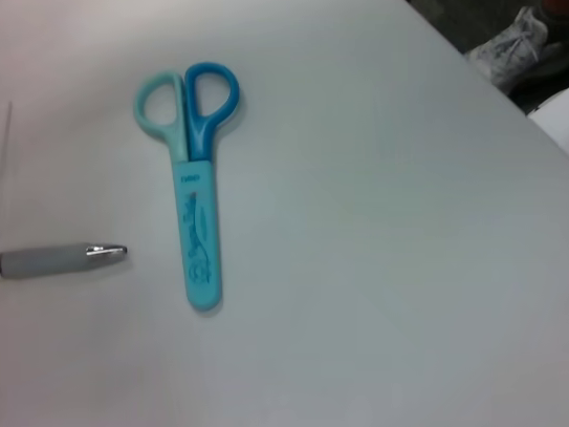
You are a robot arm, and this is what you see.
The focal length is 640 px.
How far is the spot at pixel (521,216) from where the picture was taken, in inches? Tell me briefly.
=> It's about 11.1 in away.
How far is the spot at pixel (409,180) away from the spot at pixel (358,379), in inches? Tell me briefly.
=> My estimate is 3.6 in.
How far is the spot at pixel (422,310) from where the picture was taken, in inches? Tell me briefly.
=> Maybe 10.6 in.
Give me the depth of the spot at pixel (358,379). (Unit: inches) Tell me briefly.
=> 10.3 in from the camera.
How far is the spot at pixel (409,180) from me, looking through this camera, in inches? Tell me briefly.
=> Looks like 11.5 in.
